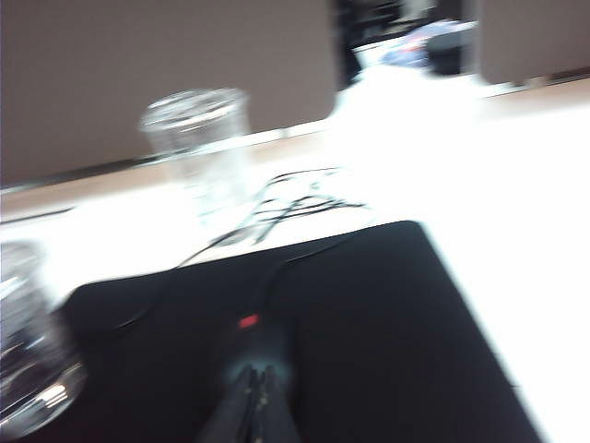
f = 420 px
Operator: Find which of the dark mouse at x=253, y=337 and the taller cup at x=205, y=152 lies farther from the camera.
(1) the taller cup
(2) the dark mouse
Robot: 1
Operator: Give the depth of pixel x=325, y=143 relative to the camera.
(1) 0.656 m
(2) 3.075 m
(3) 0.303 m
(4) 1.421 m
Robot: 1
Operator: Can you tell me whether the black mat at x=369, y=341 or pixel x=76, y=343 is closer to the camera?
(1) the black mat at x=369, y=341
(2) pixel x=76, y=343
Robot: 1
